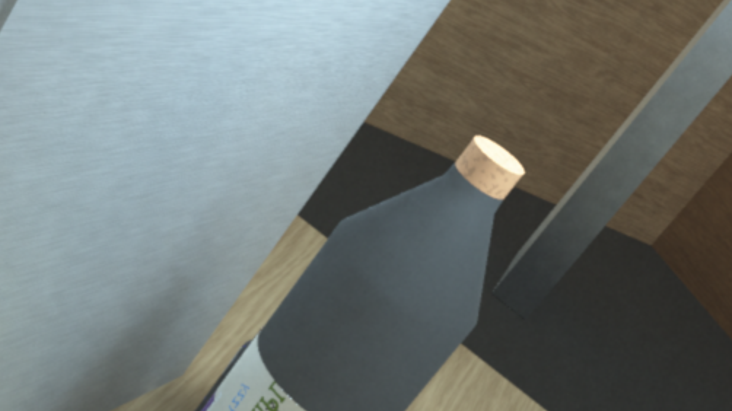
| deeper of the bottle @ (317, 389) and pixel (194, 333) | pixel (194, 333) |
| deeper of pixel (255, 398) and pixel (496, 395) | pixel (496, 395) |
| deeper of pixel (391, 63) and pixel (490, 204) | pixel (391, 63) |
| pixel (145, 204) depth | 24.9 inches |
| depth at pixel (78, 359) | 28.0 inches |
